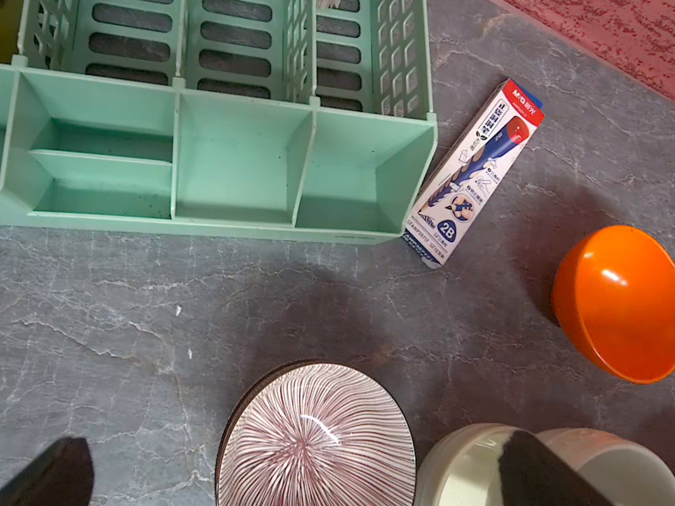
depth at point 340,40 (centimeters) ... 36
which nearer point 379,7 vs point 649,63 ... point 379,7
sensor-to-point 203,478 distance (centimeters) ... 29
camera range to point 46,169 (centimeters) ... 24
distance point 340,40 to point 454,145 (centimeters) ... 13
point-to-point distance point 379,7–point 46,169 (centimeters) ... 29
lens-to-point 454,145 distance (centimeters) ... 38
